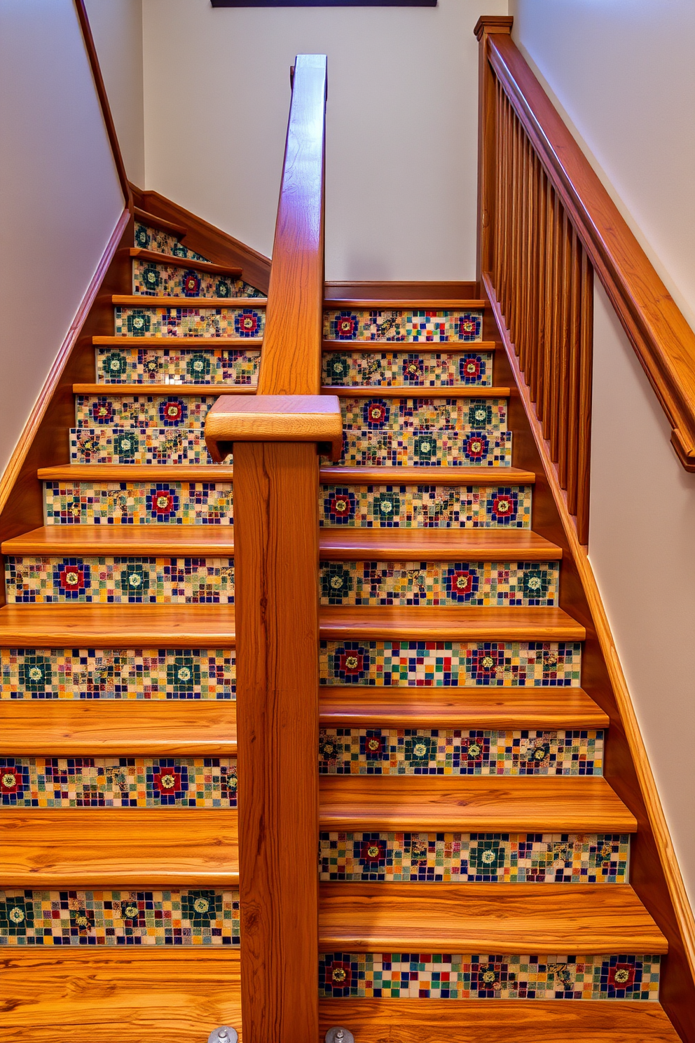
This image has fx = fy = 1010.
What depth does the camera see the railing top rail at (299, 242) at? [meters] No need to be exact. Digits only.
2.6
